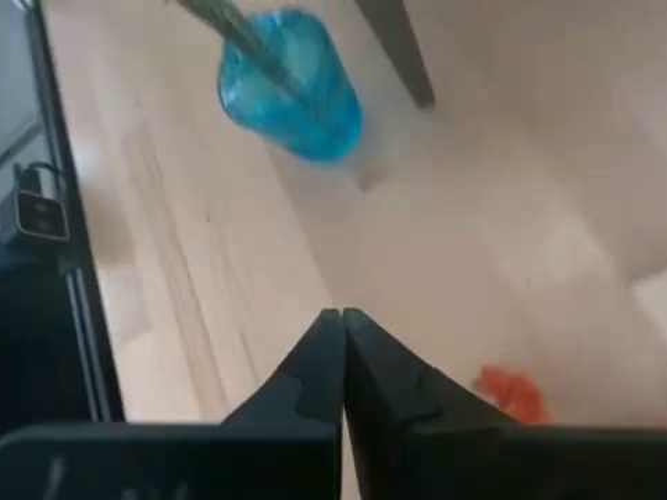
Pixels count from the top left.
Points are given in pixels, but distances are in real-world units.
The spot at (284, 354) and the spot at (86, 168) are 0.266 m apart.
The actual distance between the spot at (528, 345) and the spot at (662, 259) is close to 0.071 m.
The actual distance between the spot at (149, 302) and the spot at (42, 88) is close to 0.291 m.
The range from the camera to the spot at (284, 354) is 0.284 m.
